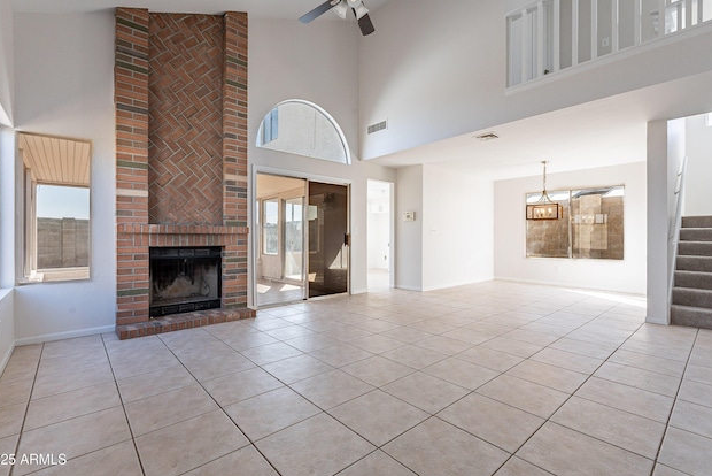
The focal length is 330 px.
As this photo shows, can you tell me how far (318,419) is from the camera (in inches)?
79.6

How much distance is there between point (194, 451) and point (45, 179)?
3470mm

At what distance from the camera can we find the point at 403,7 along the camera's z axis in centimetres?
551

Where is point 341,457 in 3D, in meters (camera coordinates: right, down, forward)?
(-0.07, 1.10, 1.69)

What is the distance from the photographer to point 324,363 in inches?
114

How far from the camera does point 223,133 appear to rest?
4.51 m

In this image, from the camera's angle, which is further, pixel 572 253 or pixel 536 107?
pixel 572 253

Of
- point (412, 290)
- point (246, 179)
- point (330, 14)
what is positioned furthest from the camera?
point (412, 290)

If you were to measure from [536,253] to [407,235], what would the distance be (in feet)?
11.2

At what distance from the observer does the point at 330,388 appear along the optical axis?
2429mm

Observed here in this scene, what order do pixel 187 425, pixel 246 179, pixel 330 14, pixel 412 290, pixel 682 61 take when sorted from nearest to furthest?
pixel 187 425, pixel 682 61, pixel 246 179, pixel 330 14, pixel 412 290

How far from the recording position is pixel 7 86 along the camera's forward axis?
3.03 meters

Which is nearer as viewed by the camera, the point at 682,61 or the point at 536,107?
the point at 682,61

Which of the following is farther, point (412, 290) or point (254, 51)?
point (412, 290)

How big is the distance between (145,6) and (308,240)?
12.2 feet

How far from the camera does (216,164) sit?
452cm

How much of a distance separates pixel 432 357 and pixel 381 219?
862cm

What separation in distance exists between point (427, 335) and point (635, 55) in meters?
3.44

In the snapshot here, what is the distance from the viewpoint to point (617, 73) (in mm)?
3359

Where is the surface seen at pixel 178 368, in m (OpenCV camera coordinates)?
(-1.49, 1.10, 2.80)

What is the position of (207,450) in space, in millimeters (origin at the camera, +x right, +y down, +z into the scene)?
(-770, 1095, 1724)

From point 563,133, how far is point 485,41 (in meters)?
1.63

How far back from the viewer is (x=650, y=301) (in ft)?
14.4
